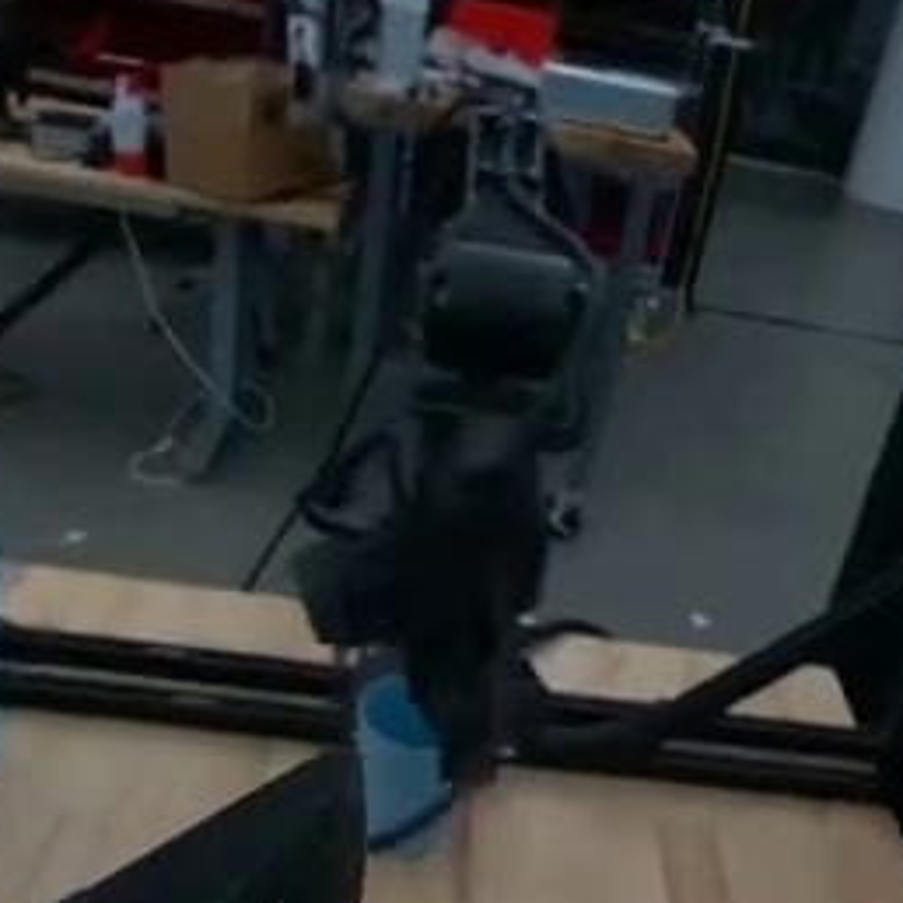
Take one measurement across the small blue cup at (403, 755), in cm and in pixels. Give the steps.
Physical span ~ 12.2 cm
Edges: (396, 675), (414, 856)
Span in pixels = sqrt((414 - 396)**2 + (856 - 675)**2) = 182 px
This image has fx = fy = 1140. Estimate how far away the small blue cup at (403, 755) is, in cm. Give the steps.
Distance from the camera = focal length * physical span / span in pixels = 1140 * 12.2 / 182 = 76.4 cm
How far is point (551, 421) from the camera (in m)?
0.51
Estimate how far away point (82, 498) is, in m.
2.68
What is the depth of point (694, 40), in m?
3.72
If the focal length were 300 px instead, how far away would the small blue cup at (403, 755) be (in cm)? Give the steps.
Distance from the camera = focal length * physical span / span in pixels = 300 * 12.2 / 182 = 20.1 cm
